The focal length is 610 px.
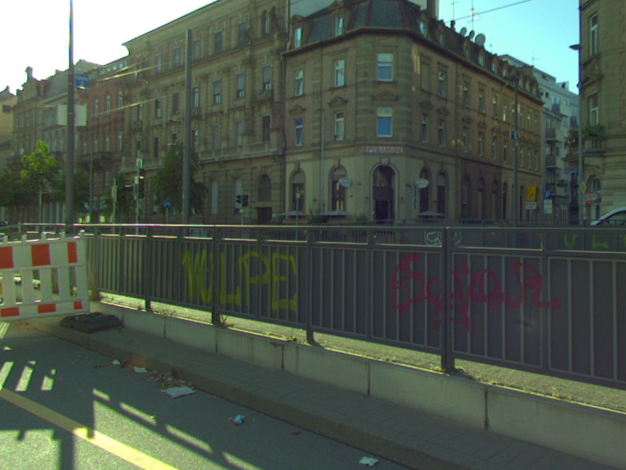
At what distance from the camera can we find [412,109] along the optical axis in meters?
38.5

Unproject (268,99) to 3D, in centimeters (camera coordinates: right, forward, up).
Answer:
(-325, 4477, 976)

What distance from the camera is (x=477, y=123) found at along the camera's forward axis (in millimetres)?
46508

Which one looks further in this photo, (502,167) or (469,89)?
(502,167)

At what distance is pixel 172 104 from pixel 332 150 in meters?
22.5

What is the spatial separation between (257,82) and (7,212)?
44809 millimetres

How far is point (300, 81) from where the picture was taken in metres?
42.7

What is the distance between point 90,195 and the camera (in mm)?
59340

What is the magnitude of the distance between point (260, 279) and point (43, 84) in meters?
85.4

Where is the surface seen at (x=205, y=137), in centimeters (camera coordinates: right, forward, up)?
(-899, 5147, 796)

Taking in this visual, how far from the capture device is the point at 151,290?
7049 mm

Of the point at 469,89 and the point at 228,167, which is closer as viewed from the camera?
the point at 469,89

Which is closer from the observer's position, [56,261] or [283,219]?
[56,261]

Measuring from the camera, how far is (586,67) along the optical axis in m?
28.0

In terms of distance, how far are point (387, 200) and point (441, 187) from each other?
5.03m

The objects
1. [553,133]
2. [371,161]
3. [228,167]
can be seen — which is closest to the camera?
[371,161]

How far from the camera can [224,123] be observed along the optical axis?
4910 cm

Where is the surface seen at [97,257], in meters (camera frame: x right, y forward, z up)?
(-2.72, 7.94, -0.27)

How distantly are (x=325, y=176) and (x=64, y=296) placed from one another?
32.0 metres

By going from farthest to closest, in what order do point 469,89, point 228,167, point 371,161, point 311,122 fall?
point 228,167 → point 469,89 → point 311,122 → point 371,161

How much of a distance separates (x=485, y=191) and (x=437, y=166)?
8573 millimetres

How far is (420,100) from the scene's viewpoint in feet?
129

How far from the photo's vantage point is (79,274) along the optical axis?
7.57 m
